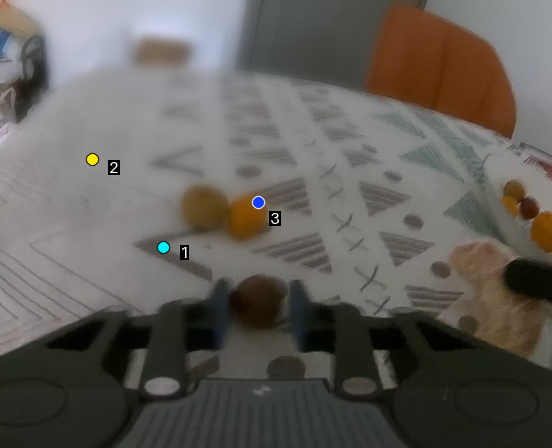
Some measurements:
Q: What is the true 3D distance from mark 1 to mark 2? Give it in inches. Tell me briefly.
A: ~4.2 in
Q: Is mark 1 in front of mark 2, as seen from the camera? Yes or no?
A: yes
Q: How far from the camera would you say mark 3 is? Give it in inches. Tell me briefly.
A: About 8.0 in.
